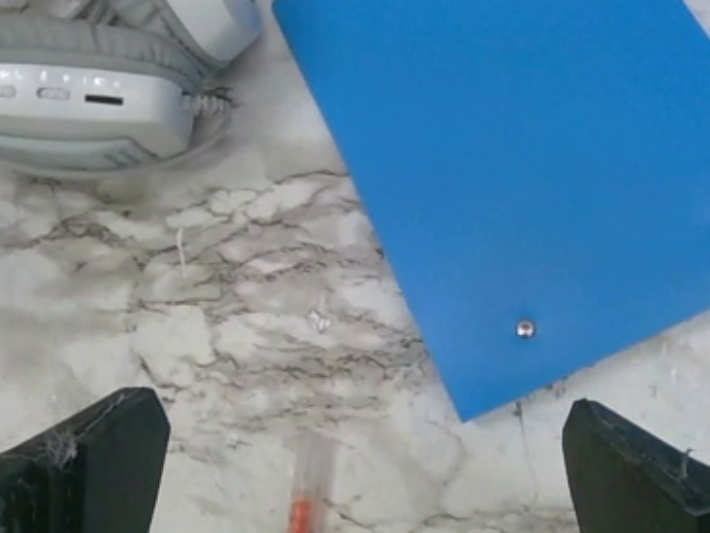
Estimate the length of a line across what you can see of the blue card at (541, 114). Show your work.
Real size ≈ 15.9 cm
Edges: (362, 199), (706, 38)
Apparent size = √((706 − 362)² + (199 − 38)²) = 380 px
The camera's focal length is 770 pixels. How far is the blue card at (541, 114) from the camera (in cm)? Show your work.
Depth = focal length × real size ÷ apparent size = 770 × 15.9 ÷ 380 = 32.2 cm
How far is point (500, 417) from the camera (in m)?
0.330
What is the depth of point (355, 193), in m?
0.357
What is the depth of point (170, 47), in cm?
31.0
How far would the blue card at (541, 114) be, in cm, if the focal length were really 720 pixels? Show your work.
Depth = focal length × real size ÷ apparent size = 720 × 15.9 ÷ 380 = 30.1 cm
